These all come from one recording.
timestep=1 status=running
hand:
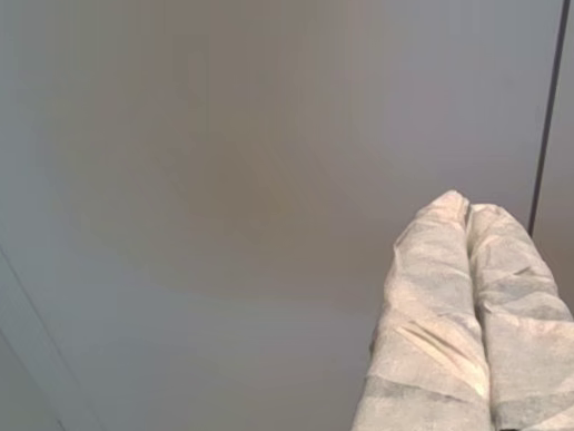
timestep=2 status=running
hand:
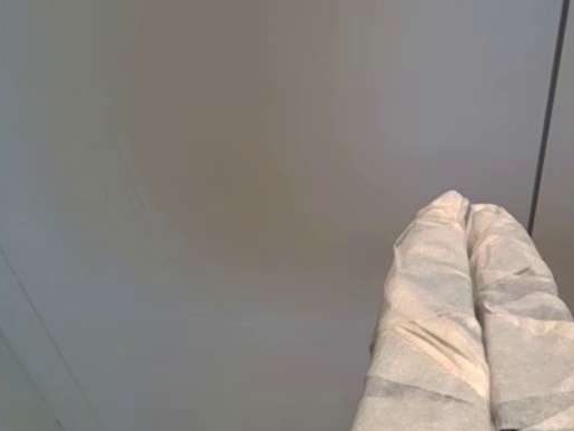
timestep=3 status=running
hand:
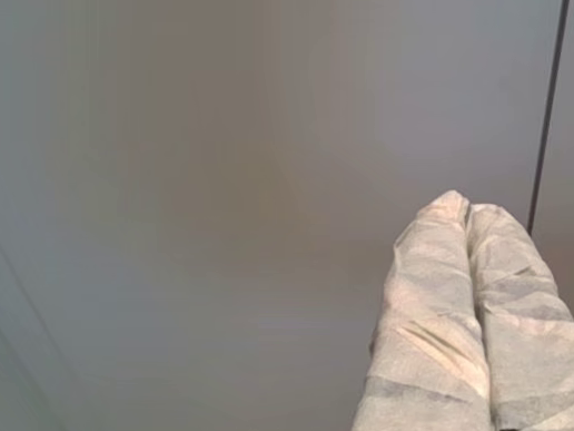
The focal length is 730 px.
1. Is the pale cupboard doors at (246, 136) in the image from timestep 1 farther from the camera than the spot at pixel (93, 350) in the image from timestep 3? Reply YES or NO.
NO.
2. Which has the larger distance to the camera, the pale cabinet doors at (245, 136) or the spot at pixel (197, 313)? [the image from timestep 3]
The spot at pixel (197, 313).
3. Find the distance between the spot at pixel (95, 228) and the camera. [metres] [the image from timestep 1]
0.605m.
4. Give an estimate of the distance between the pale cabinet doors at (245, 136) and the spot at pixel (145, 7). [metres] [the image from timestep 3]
0.101m.
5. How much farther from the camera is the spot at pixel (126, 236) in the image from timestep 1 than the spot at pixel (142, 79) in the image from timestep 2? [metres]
0.109m.
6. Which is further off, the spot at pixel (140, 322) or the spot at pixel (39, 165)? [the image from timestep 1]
The spot at pixel (140, 322).
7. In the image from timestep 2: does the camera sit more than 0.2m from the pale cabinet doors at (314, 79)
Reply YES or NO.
YES.
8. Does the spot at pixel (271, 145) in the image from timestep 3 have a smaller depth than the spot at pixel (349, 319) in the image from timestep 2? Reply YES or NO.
YES.
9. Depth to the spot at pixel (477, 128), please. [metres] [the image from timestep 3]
0.453m.
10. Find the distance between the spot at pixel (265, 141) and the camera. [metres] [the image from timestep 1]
0.505m.
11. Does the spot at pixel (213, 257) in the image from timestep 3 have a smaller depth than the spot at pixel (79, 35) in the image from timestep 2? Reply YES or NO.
NO.
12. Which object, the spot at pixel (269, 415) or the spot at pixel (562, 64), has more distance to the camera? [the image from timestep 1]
The spot at pixel (269, 415).
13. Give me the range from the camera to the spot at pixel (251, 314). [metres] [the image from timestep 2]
0.633m.
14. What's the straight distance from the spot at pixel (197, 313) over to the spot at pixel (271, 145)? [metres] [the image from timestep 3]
0.209m.
